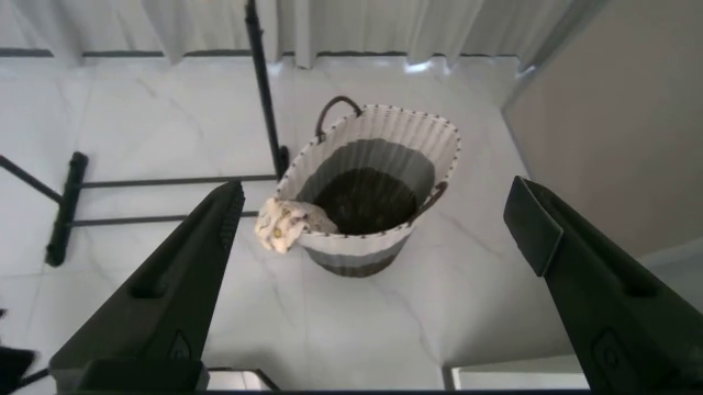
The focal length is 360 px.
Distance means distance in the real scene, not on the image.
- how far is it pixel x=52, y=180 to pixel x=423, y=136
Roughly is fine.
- approx. 4 feet
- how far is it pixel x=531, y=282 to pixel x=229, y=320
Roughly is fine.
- approx. 3 feet
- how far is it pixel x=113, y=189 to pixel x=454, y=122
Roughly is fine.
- approx. 4 feet
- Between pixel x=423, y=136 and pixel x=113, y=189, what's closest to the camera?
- pixel x=423, y=136
